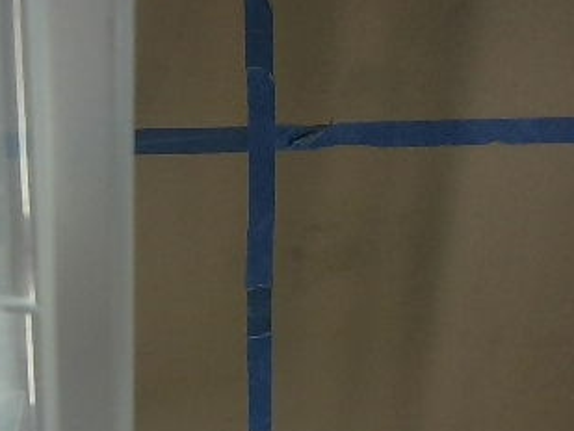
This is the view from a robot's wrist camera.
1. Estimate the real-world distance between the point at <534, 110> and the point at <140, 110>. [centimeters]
It's about 14.4 cm.
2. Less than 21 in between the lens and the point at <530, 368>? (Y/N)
Y
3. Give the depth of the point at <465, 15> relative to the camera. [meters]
Maybe 0.310 m.
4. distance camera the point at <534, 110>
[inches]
12.8 in from the camera.
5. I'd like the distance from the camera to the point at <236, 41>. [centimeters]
Depth: 30.6 cm.
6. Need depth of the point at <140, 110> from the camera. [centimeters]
It's about 31.2 cm away.
